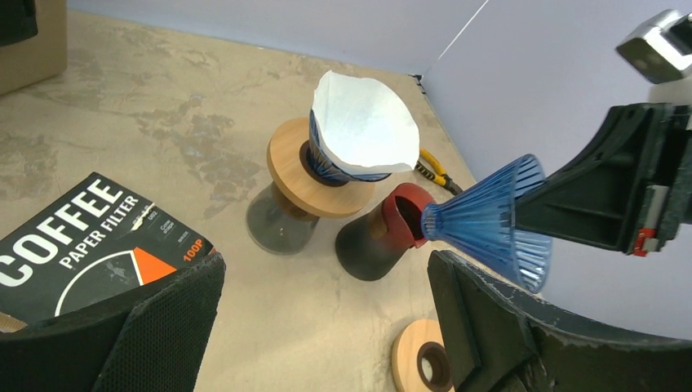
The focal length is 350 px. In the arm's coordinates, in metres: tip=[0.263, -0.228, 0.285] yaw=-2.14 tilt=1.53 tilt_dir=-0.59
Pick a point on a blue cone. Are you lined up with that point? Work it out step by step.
Blue cone: pixel (469, 222)
Going straight down, the gripper lands at: (207, 381)
Error right in the picture ≈ 0.111 m
Error up in the picture ≈ 0.065 m
Picture right, in the arm's axes = (cos(yaw), sin(yaw)) = (cos(-2.14), sin(-2.14)) = (-0.539, -0.842)
Picture up, in the arm's axes = (-sin(yaw), cos(yaw)) = (0.842, -0.539)
Move = error right * picture right + error up * picture up = 0.111 * (-0.539, -0.842) + 0.065 * (0.842, -0.539) = (-0.005, -0.128) m
Target = tip + move = (0.263, -0.228) + (-0.005, -0.128) = (0.258, -0.356) m
Length of the move = sqrt((-0.005)^2 + (-0.128)^2) = 0.128 m
Lined up (within 0.02 m)? 0.128 >= 0.02, so no
